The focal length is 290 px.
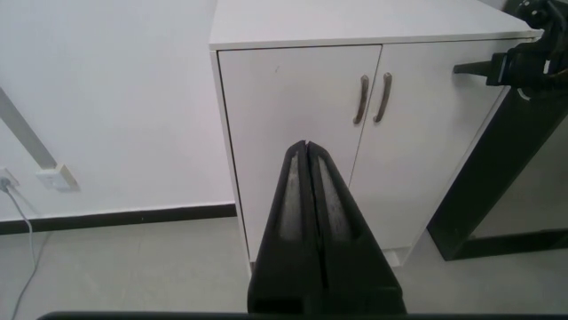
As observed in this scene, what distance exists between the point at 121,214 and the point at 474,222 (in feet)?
3.651

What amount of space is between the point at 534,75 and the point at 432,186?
0.344 metres

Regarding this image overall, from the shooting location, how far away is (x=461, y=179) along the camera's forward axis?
840mm

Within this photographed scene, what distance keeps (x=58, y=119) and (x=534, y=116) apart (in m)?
1.121

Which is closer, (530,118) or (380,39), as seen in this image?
(380,39)

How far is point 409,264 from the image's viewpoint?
0.975 m

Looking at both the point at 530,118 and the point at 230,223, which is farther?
the point at 230,223

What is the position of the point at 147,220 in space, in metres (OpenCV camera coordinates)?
(-0.484, 0.203, 1.045)

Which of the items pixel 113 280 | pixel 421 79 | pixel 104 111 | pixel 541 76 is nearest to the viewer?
pixel 541 76

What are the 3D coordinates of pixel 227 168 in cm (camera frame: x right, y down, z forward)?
(-17.7, 1.7, 93.6)

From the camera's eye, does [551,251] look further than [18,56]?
Yes

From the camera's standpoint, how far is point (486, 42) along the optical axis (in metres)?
0.440

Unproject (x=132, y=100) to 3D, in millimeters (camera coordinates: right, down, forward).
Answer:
(-380, -157, 737)

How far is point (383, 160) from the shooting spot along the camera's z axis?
0.594 m

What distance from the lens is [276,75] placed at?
0.431 meters

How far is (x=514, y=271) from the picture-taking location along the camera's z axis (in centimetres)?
97.5

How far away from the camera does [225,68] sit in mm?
412

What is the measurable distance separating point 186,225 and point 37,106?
1.842 ft

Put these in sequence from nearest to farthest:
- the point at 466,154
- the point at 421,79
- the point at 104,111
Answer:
the point at 421,79
the point at 466,154
the point at 104,111

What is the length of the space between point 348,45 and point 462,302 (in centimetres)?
89.8

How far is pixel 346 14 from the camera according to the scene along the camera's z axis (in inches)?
18.24

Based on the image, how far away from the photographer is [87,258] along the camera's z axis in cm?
97.1

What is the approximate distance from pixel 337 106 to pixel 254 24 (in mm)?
182
